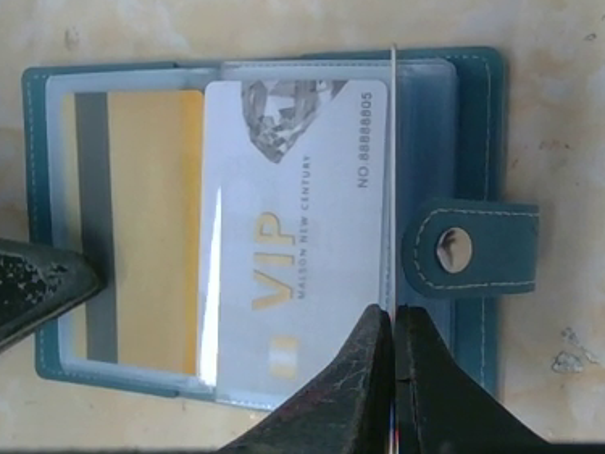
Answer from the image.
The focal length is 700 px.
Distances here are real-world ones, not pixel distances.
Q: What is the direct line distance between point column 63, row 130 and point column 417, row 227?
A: 0.141 metres.
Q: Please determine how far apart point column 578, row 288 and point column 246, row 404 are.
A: 0.098 metres.
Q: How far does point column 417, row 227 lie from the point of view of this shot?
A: 0.142 metres.
